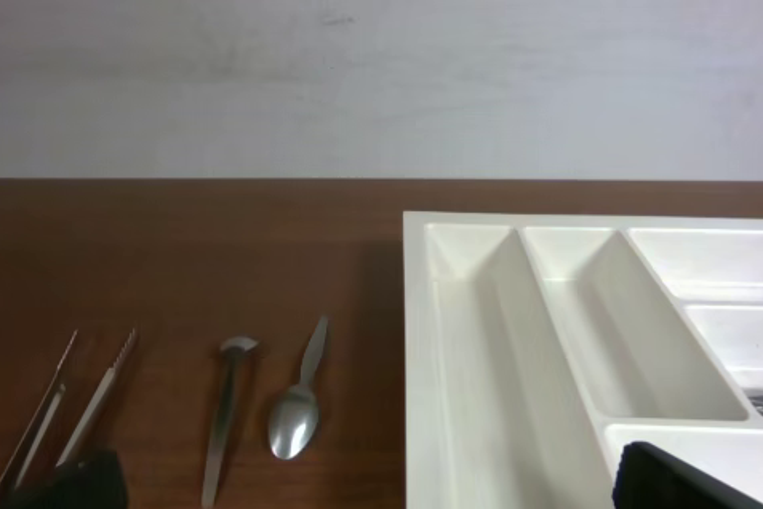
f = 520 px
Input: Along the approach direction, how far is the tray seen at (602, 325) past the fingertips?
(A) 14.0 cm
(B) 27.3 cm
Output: (B)
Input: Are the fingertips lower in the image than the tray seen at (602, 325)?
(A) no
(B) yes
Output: (B)
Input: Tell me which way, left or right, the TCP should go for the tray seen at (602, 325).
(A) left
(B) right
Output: (B)
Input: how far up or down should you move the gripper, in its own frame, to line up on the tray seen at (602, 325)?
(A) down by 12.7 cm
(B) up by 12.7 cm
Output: (A)
